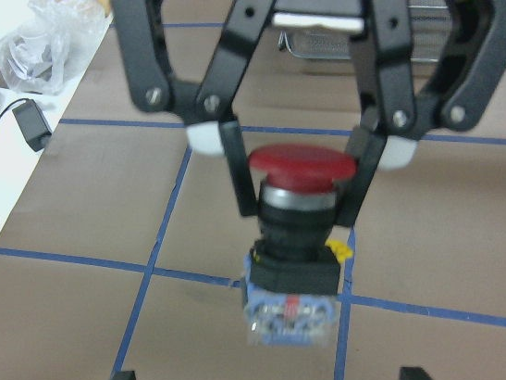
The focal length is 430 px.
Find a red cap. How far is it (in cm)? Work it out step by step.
Position in the image: (280, 161)
Edge pixels: (256, 168), (355, 168)
Apparent size = 355 − 256 = 99 px
Real size ≈ 4.7 cm
Depth = focal length × real size ÷ apparent size = 430 × 4.7 ÷ 99 = 20.4 cm
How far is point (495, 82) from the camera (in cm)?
17.8
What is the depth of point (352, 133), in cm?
21.1
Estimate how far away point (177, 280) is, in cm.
52.0
